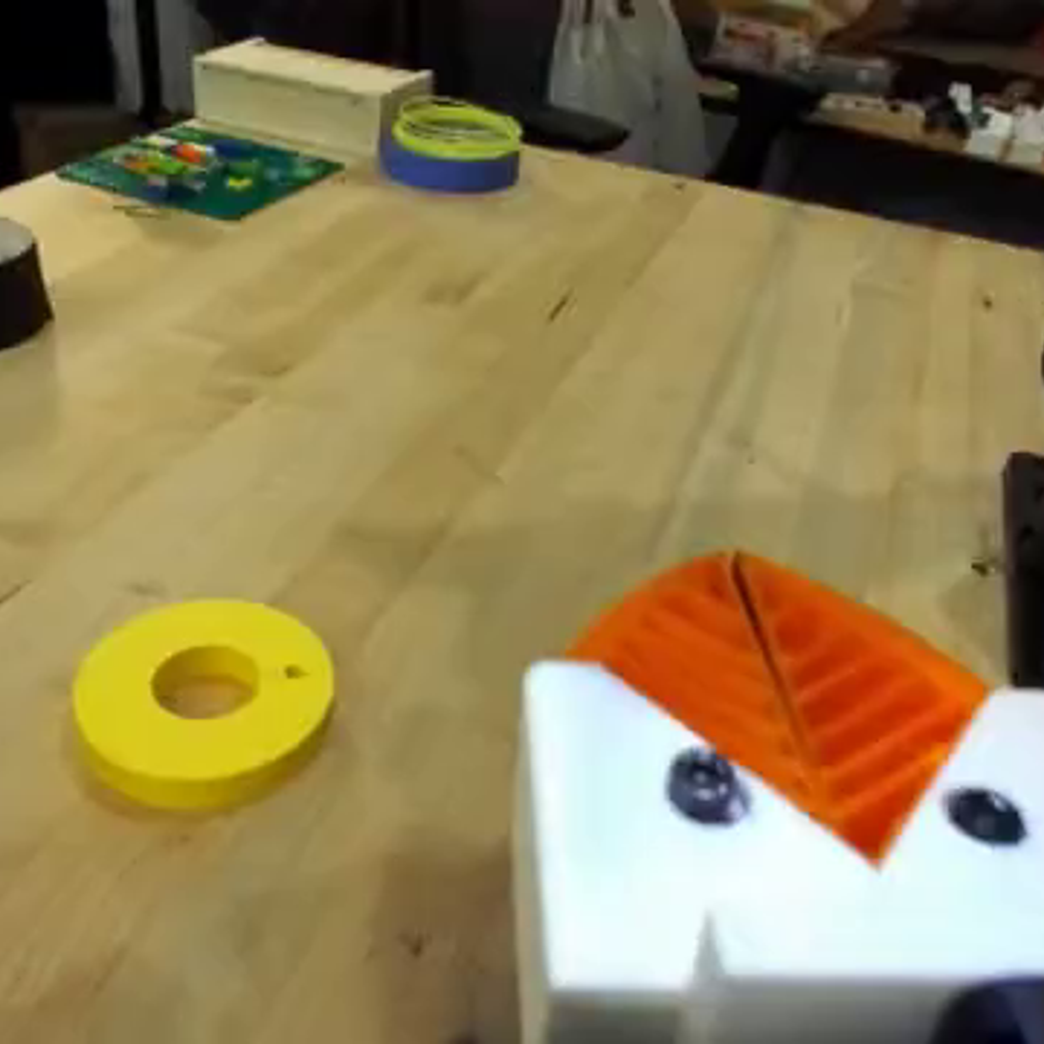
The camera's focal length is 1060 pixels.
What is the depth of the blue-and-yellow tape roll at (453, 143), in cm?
86.9
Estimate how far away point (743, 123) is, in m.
1.66
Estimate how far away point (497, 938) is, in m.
0.32
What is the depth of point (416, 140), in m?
0.86
